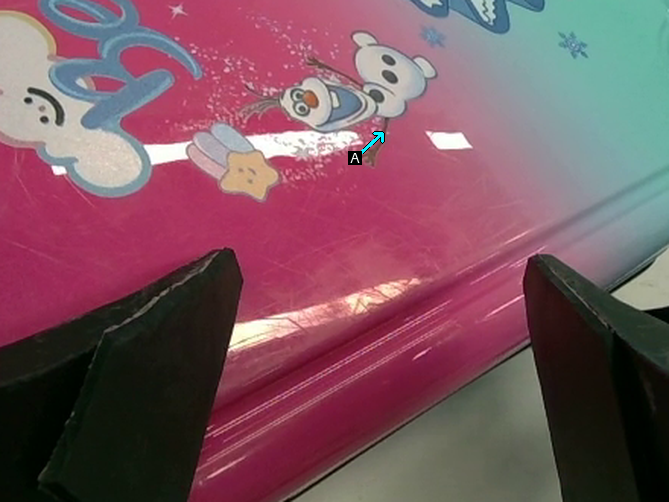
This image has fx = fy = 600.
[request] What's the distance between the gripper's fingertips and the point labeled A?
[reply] 5.7 cm.
